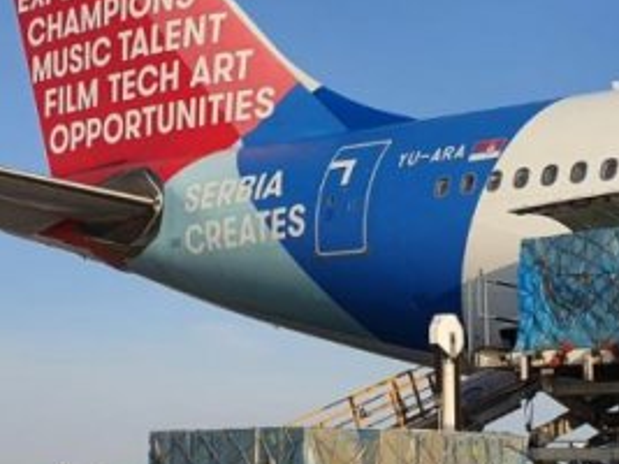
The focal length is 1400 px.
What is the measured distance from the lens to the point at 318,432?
1076 centimetres

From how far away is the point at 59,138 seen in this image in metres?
22.8

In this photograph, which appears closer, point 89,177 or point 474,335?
point 474,335

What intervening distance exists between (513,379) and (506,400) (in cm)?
27

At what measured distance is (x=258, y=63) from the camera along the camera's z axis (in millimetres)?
21199

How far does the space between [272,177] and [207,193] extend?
1104 mm

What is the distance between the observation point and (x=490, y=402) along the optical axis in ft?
57.3

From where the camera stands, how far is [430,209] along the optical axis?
58.0 feet

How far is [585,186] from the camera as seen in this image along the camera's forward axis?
53.8 feet

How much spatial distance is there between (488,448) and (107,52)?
11892 mm

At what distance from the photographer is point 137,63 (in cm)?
2194

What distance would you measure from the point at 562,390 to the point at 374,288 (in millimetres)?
3289

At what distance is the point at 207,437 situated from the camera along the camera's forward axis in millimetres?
11227

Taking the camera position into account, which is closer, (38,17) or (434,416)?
(434,416)

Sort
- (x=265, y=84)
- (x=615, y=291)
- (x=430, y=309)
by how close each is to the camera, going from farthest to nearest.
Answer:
(x=265, y=84)
(x=430, y=309)
(x=615, y=291)

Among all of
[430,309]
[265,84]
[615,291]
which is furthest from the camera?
[265,84]

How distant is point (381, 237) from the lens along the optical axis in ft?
59.1

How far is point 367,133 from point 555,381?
5345 mm

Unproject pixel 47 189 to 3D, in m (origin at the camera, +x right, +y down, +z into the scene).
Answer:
(-3.35, -0.55, 18.22)

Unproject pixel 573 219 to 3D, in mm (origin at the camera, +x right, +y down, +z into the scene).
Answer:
(3092, -149, 16278)

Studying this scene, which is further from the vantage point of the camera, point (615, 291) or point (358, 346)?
point (358, 346)

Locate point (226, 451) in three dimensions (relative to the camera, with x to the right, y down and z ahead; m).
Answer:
(-0.65, 1.72, 11.07)

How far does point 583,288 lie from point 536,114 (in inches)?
146
